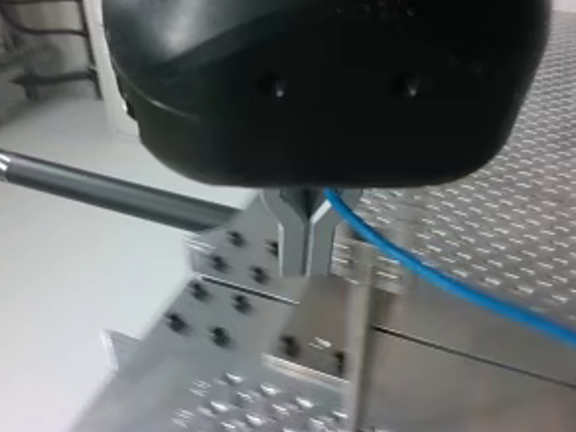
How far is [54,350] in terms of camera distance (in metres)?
1.279

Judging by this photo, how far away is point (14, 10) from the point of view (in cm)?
200.0

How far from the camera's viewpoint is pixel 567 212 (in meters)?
0.467

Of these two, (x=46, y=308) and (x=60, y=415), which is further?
(x=46, y=308)

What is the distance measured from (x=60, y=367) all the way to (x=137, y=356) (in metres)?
1.018

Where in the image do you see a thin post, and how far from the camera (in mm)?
(358, 360), 258 mm

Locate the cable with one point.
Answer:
(527, 316)

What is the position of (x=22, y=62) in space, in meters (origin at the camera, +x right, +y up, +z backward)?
(-0.921, 0.534, -2.054)

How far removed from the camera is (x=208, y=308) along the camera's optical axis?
370 millimetres

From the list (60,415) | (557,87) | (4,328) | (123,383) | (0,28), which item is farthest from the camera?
(0,28)

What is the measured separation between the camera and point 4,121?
2.071 m

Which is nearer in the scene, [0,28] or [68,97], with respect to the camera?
[0,28]

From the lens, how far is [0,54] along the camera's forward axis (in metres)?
2.046

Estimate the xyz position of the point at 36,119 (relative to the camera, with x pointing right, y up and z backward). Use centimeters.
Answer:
(-88.8, 34.1, -208.7)

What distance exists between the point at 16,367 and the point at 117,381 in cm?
106.1

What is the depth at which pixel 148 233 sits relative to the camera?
1.597 meters

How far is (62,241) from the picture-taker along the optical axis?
1.564m

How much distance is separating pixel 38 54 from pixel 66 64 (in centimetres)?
9.7

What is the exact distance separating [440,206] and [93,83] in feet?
6.390
